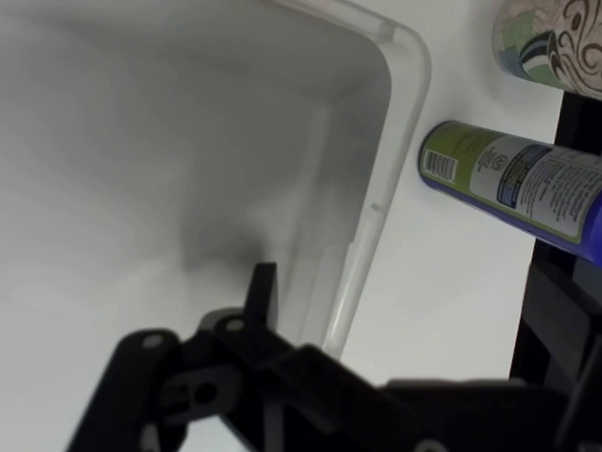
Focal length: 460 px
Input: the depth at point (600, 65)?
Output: 0.241 m.
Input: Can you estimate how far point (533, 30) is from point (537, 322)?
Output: 0.209 m.
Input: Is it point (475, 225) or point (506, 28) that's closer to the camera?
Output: Point (506, 28).
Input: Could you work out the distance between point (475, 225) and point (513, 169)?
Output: 0.123 m.
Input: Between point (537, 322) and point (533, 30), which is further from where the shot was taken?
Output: Point (533, 30).
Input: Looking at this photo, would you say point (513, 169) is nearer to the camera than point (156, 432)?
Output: Nope.
